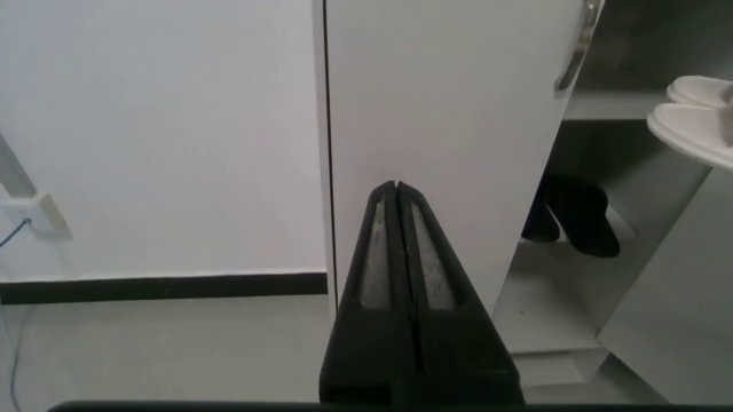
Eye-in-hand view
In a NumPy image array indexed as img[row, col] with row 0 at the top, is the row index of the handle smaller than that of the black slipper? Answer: yes
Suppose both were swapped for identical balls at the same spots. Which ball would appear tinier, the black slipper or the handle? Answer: the black slipper
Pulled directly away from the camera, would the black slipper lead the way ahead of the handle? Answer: yes
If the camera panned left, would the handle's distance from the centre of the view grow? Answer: yes
